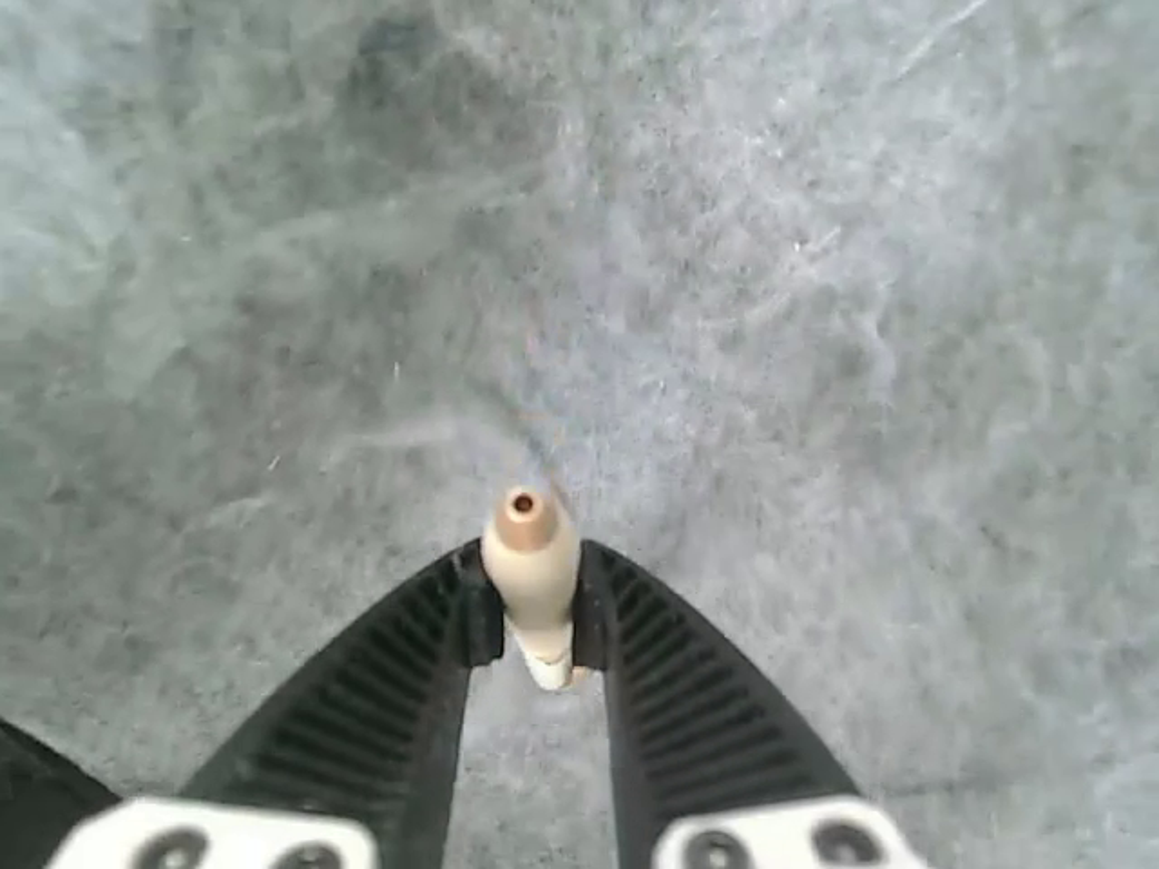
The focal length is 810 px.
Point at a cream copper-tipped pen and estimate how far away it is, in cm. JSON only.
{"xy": [529, 544], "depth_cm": 11.3}
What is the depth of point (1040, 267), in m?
0.20
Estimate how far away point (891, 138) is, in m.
0.19
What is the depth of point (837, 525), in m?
0.23
